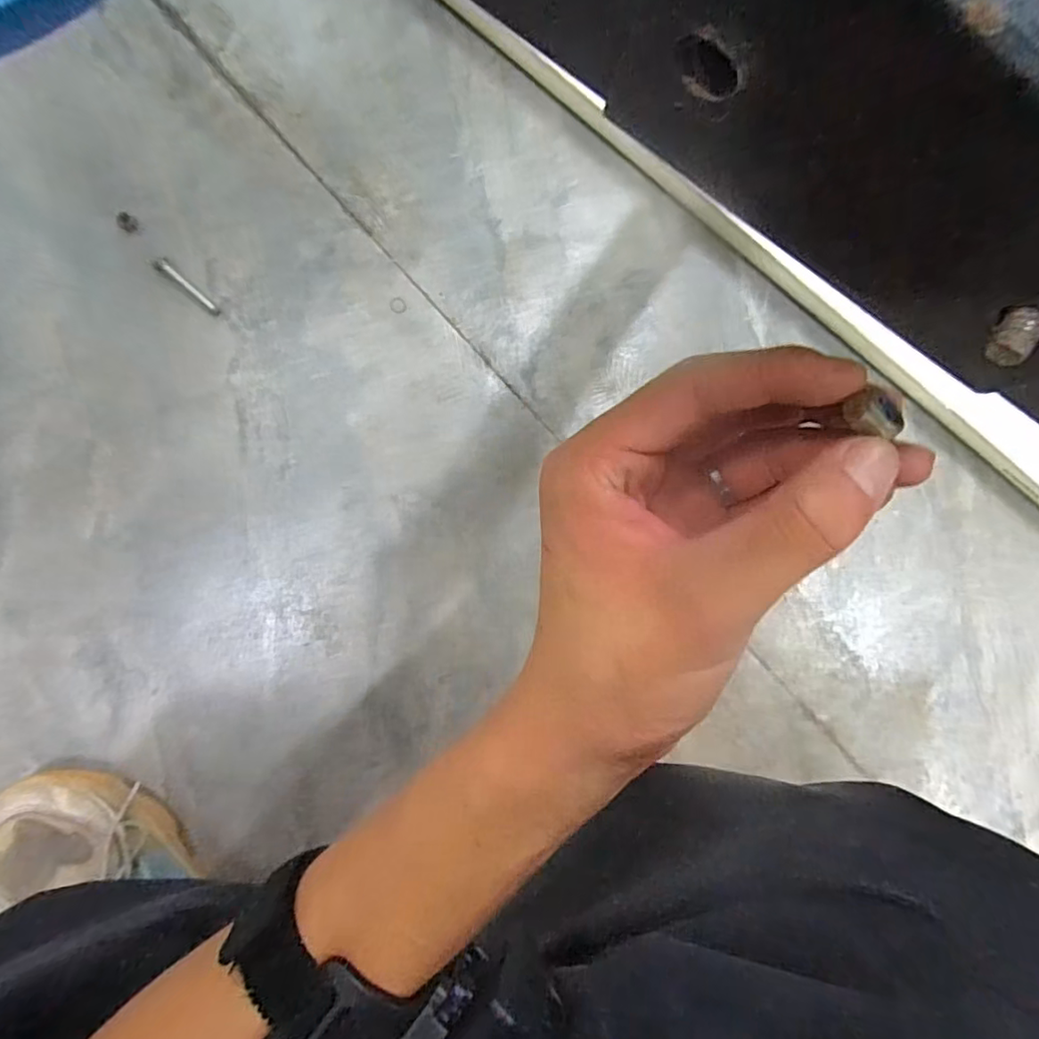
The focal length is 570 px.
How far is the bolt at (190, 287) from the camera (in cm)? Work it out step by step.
Opposite edges: (154, 259), (218, 316)
Physical size: about 7.1 cm
Size in the image = sqrt((218 - 154)^2 + (316 - 259)^2) = 86 px
Distance from the camera = focal length * physical size / size in the image = 570 * 7.1 / 86 = 47.1 cm
